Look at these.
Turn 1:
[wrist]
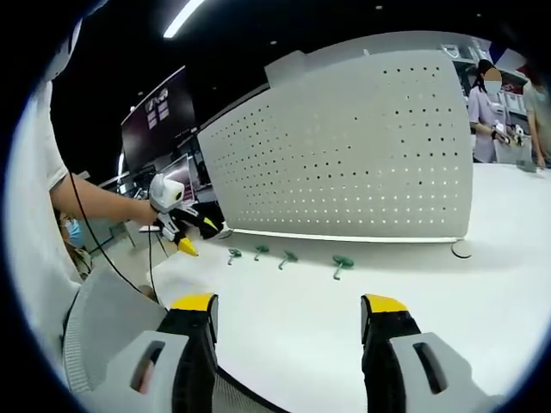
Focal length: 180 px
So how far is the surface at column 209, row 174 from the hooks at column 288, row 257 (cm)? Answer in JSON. {"answer_cm": 39.9}
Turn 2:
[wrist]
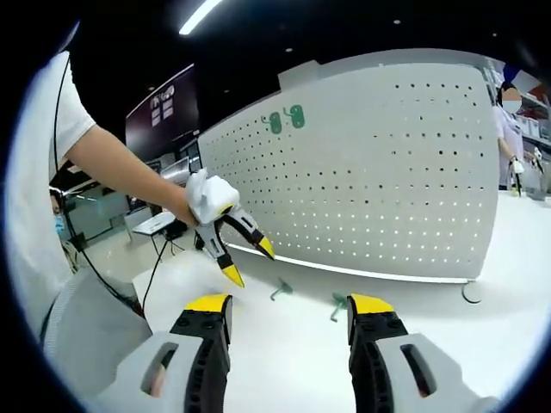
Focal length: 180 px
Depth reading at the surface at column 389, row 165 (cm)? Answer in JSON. {"answer_cm": 23.9}
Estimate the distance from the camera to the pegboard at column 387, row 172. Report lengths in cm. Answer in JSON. {"answer_cm": 24.4}
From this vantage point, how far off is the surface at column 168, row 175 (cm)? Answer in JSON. {"answer_cm": 83.7}
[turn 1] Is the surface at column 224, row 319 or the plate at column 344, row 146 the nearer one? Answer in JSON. {"answer": "surface at column 224, row 319"}
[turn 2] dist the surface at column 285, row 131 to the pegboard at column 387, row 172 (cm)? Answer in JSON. {"answer_cm": 19.8}
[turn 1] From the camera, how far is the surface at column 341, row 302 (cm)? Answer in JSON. {"answer_cm": 24.6}
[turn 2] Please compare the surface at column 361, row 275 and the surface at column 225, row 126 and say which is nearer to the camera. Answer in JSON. {"answer": "surface at column 361, row 275"}
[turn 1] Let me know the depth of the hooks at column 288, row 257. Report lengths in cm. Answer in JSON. {"answer_cm": 40.3}
